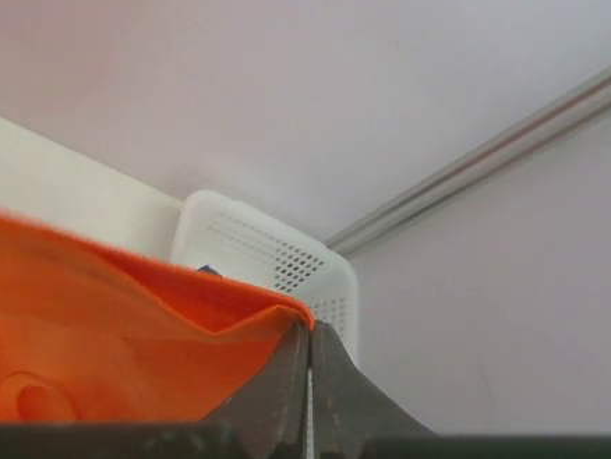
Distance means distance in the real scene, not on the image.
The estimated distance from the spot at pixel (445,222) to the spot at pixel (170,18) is 37.0 cm.
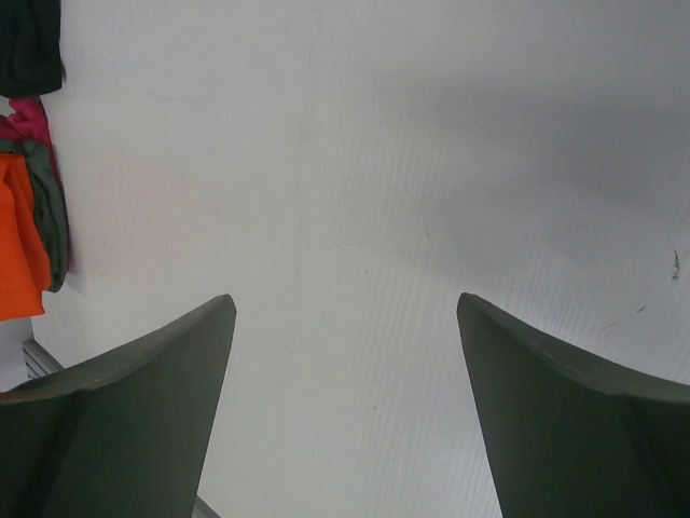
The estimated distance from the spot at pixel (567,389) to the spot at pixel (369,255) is 21.7 cm.
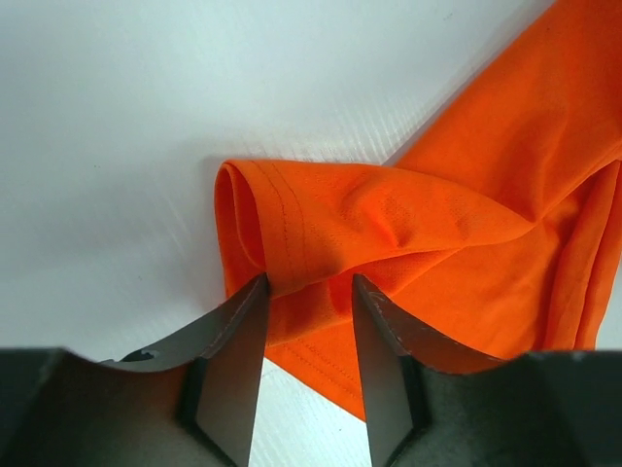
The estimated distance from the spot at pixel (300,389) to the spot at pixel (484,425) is 16.5 cm.
